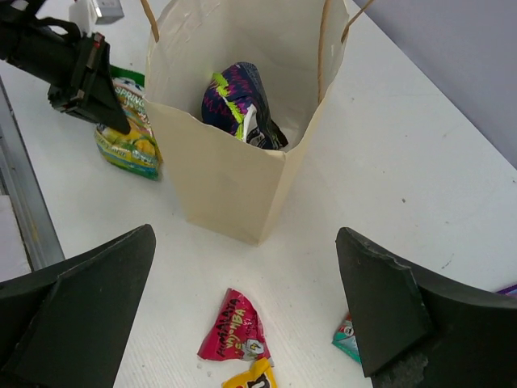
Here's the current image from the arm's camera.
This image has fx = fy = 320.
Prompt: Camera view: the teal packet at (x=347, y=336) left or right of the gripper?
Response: right

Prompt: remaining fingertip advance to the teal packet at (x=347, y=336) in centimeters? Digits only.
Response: 3.7

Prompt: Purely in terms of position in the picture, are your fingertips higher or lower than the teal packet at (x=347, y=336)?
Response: higher

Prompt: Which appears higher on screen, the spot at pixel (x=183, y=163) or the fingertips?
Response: the spot at pixel (x=183, y=163)

